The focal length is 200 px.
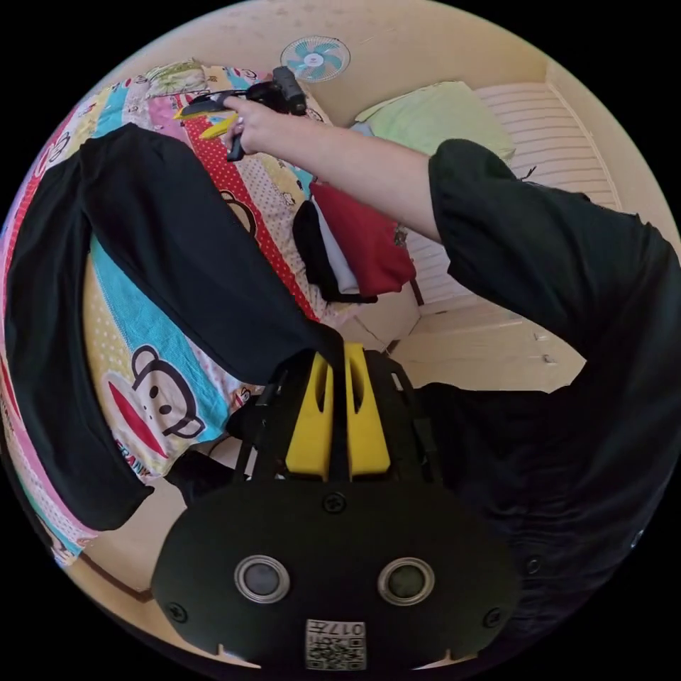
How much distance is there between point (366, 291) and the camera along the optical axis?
50.8cm

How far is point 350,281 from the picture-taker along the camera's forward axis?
515mm

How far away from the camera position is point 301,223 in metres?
0.484

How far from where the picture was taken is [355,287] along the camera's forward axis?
52.5 cm

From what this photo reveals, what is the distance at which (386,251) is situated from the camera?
1.700 ft
